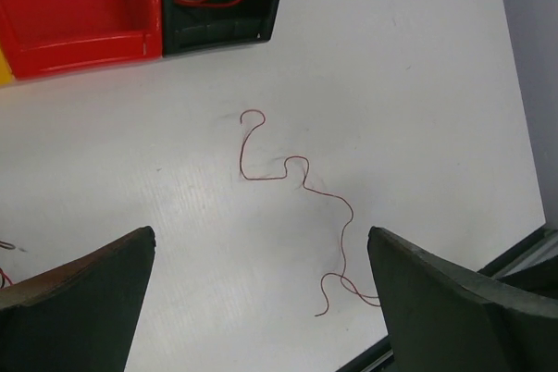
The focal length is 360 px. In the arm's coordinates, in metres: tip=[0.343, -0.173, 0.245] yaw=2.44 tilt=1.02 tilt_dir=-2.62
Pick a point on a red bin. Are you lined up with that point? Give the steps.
Red bin: pixel (68, 13)
Spot straight below the gripper: (149, 226)
Error right in the picture ≈ -0.077 m
Error up in the picture ≈ 0.192 m
Picture right, in the arm's axes = (cos(yaw), sin(yaw)) = (cos(2.44), sin(2.44)) = (-0.764, 0.645)
Picture up, in the arm's axes = (-sin(yaw), cos(yaw)) = (-0.645, -0.764)
Move = error right * picture right + error up * picture up = -0.077 * (-0.764, 0.645) + 0.192 * (-0.645, -0.764) = (-0.065, -0.196) m
Goal = tip + move = (0.343, -0.173) + (-0.065, -0.196) = (0.278, -0.369) m
Length of the move = sqrt((-0.065)^2 + (-0.196)^2) = 0.206 m
Lined up (within 0.02 m)? 0.206 >= 0.02, so no
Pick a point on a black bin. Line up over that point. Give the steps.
Black bin: pixel (217, 4)
Spot straight below the gripper: (149, 226)
Error right in the picture ≈ 0.059 m
Error up in the picture ≈ 0.229 m
Picture right, in the arm's axes = (cos(yaw), sin(yaw)) = (cos(2.44), sin(2.44)) = (-0.764, 0.645)
Picture up, in the arm's axes = (-sin(yaw), cos(yaw)) = (-0.645, -0.764)
Move = error right * picture right + error up * picture up = 0.059 * (-0.764, 0.645) + 0.229 * (-0.645, -0.764) = (-0.193, -0.137) m
Goal = tip + move = (0.343, -0.173) + (-0.193, -0.137) = (0.150, -0.310) m
Length of the move = sqrt((-0.193)^2 + (-0.137)^2) = 0.237 m
Lined up already (within 0.02 m)? 0.237 >= 0.02, so no
